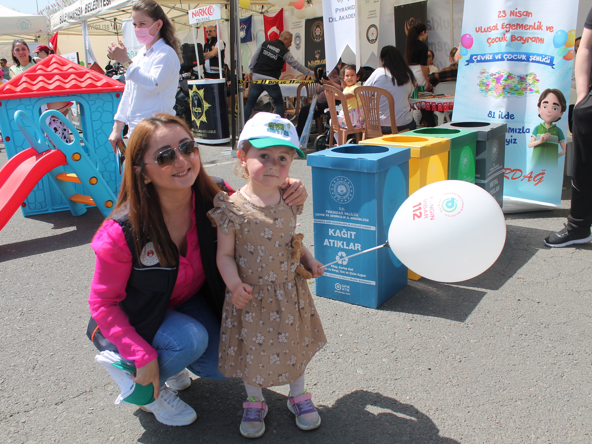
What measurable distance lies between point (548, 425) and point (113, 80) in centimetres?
500

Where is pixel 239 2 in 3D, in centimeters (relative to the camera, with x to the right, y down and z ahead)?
(-132, -511, 1106)

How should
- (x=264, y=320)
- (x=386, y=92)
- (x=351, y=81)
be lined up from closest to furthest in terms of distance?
(x=264, y=320) < (x=386, y=92) < (x=351, y=81)

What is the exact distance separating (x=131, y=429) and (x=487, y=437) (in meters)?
1.46

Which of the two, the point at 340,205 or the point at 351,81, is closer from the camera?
the point at 340,205

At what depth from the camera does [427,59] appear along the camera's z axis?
883cm

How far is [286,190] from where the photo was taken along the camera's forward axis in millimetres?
1951

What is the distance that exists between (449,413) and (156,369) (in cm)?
122

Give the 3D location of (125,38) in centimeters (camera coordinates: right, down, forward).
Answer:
(-400, -432, 1118)

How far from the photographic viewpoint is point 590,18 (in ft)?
10.9

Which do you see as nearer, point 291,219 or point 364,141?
point 291,219

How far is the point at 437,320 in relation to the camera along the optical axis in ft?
9.06

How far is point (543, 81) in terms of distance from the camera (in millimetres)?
4242

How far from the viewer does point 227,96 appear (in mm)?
10094

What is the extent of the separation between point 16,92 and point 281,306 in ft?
14.4

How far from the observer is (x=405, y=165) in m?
2.98

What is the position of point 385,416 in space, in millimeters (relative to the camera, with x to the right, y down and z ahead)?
(378, 825, 2014)

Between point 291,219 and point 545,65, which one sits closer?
point 291,219

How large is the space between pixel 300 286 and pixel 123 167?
8.84ft

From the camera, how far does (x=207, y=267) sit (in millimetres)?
1937

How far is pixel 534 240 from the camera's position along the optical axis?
154 inches

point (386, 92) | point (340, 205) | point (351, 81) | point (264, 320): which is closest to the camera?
point (264, 320)

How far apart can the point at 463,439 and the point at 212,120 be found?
777cm
